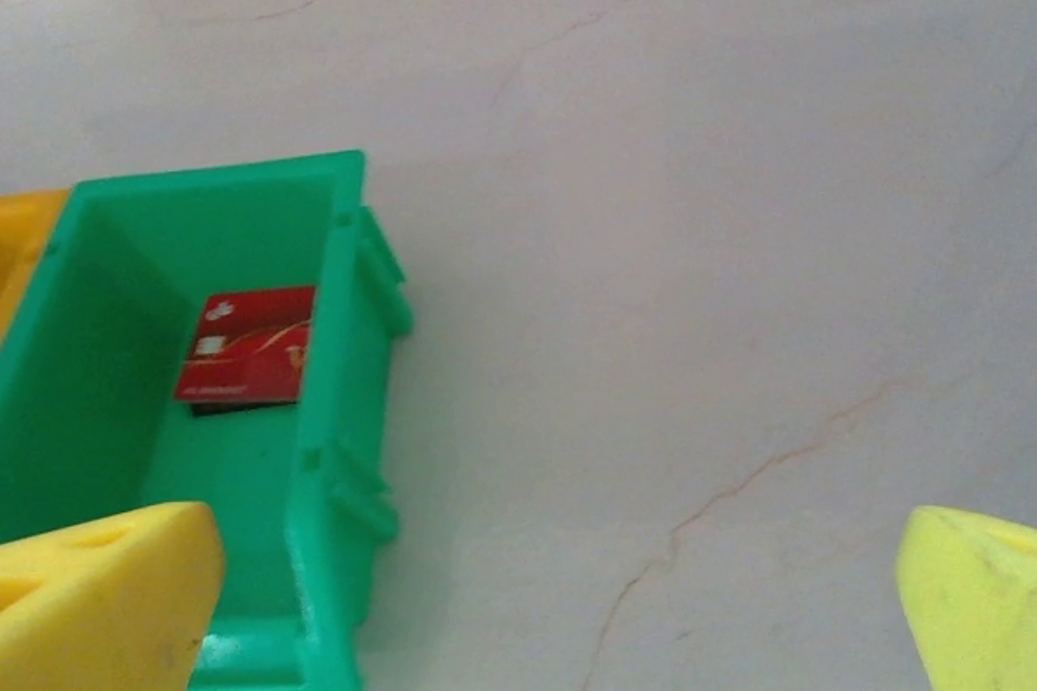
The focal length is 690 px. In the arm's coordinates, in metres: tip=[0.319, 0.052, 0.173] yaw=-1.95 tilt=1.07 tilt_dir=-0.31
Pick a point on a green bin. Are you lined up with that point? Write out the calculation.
Green bin: pixel (95, 439)
Where the gripper would land if lowered vertically: (610, 668)
Error right in the picture ≈ -0.187 m
Error up in the picture ≈ 0.071 m
Picture right, in the arm's axes = (cos(yaw), sin(yaw)) = (cos(-1.95), sin(-1.95)) = (-0.370, -0.929)
Picture up, in the arm's axes = (-sin(yaw), cos(yaw)) = (0.929, -0.370)
Move = error right × picture right + error up × picture up = -0.187 × (-0.370, -0.929) + 0.071 × (0.929, -0.370) = (0.135, 0.147) m
Target = tip + move = (0.319, 0.052) + (0.135, 0.147) = (0.454, 0.199) m
Length of the move = √(0.135² + 0.147²) = 0.200 m
Lined up (within 0.02 m)? 0.200 ≥ 0.02, so no
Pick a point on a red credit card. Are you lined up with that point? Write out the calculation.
Red credit card: pixel (247, 355)
Where the gripper would land if lowered vertically: (610, 668)
Error right in the picture ≈ -0.150 m
Error up in the picture ≈ 0.117 m
Picture right, in the arm's axes = (cos(yaw), sin(yaw)) = (cos(-1.95), sin(-1.95)) = (-0.370, -0.929)
Picture up, in the arm's axes = (-sin(yaw), cos(yaw)) = (0.929, -0.370)
Move = error right × picture right + error up × picture up = -0.150 × (-0.370, -0.929) + 0.117 × (0.929, -0.370) = (0.164, 0.096) m
Target = tip + move = (0.319, 0.052) + (0.164, 0.096) = (0.483, 0.148) m
Length of the move = √(0.164² + 0.096²) = 0.190 m
Lined up (within 0.02 m)? 0.190 ≥ 0.02, so no
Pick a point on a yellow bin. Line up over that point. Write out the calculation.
Yellow bin: pixel (25, 217)
Where the gripper would land if lowered vertically: (610, 668)
Error right in the picture ≈ -0.224 m
Error up in the picture ≈ 0.152 m
Picture right, in the arm's axes = (cos(yaw), sin(yaw)) = (cos(-1.95), sin(-1.95)) = (-0.370, -0.929)
Picture up, in the arm's axes = (-sin(yaw), cos(yaw)) = (0.929, -0.370)
Move = error right × picture right + error up × picture up = -0.224 × (-0.370, -0.929) + 0.152 × (0.929, -0.370) = (0.224, 0.152) m
Target = tip + move = (0.319, 0.052) + (0.224, 0.152) = (0.543, 0.204) m
Length of the move = √(0.224² + 0.152²) = 0.271 m
Lined up before the move (within 0.02 m)? 0.271 ≥ 0.02, so no
